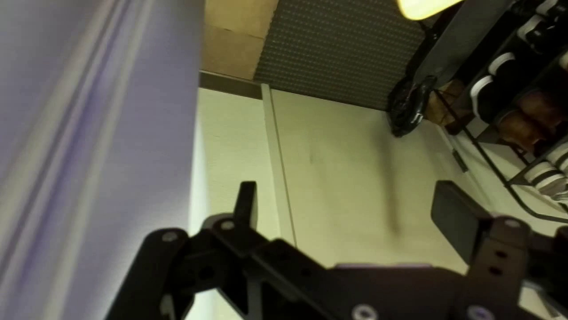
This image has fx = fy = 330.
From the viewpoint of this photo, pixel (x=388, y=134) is 1.50 m away.
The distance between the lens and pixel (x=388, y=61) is 1.38 m.
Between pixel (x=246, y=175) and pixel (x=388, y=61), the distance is 0.82 m.
